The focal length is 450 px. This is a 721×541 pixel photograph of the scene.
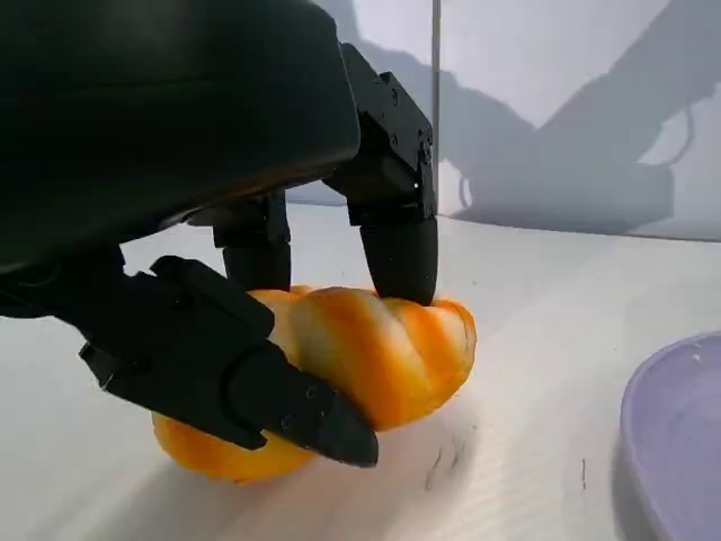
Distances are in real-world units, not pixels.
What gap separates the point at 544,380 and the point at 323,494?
0.349ft

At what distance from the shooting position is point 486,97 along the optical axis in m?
0.370

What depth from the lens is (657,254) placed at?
0.322 m

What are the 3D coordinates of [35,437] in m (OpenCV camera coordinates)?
(-0.126, 0.063, 0.166)

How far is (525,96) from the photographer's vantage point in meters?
0.362

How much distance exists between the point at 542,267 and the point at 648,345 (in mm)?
106

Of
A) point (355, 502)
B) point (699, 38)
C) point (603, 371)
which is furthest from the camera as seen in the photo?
point (699, 38)

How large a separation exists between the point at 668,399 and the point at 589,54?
0.284m

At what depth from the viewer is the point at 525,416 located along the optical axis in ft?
0.557

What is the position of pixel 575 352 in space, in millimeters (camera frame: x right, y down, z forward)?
(99, 38, 211)

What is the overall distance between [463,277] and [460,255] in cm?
4.4

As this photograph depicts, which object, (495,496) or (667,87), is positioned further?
(667,87)

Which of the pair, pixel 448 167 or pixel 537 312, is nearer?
pixel 537 312

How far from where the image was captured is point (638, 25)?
1.053 ft

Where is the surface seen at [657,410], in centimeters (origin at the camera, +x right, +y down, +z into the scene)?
(10.4, 5.0, 15.7)

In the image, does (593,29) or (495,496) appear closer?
(495,496)

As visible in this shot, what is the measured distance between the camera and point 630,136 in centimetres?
35.0

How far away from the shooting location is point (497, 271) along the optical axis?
30.6 centimetres

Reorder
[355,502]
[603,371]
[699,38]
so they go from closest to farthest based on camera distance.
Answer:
[355,502] < [603,371] < [699,38]

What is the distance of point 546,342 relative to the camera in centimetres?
21.9

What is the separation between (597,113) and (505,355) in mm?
249

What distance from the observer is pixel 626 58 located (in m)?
0.330

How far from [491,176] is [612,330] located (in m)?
0.205
